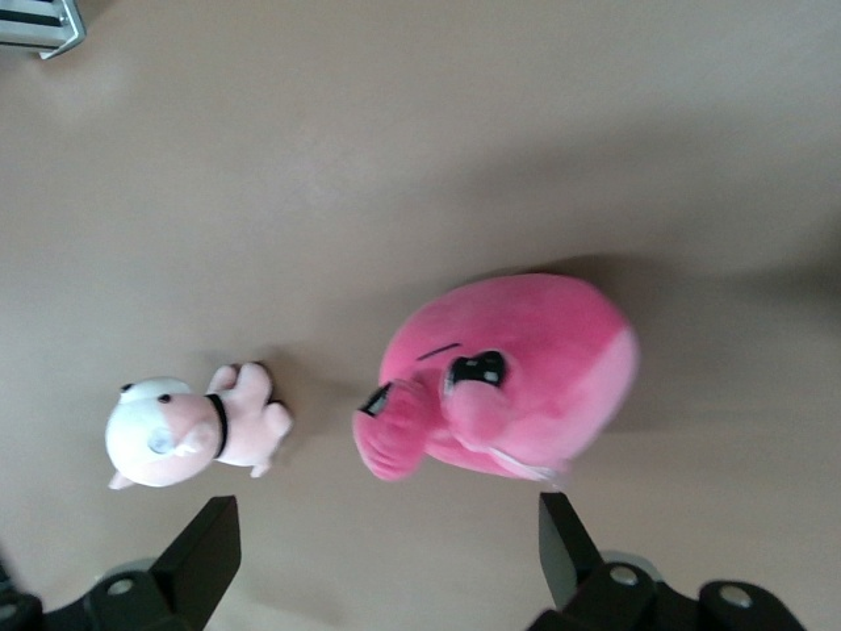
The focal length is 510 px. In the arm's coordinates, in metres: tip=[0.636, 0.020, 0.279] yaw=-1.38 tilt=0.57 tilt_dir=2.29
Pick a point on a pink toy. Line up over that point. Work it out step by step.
Pink toy: at (506, 375)
Spot straight below the gripper: (551, 308)
Error right in the picture: about -0.002 m
Error up in the picture: about -0.012 m
Picture right, in the arm's axes = (cos(yaw), sin(yaw)) = (cos(-1.38), sin(-1.38)) = (0.190, -0.982)
Picture up, in the arm's axes = (-sin(yaw), cos(yaw)) = (0.982, 0.190)
Move = error right * picture right + error up * picture up = -0.002 * (0.190, -0.982) + (-0.012) * (0.982, 0.190) = (-0.012, 0.000) m
Target = tip + move = (0.636, 0.020) + (-0.012, 0.000) = (0.624, 0.020) m
Length of the move = sqrt((-0.012)^2 + 0.000^2) = 0.012 m
Lined up before moving (within 0.02 m)? 0.012 < 0.02, so yes
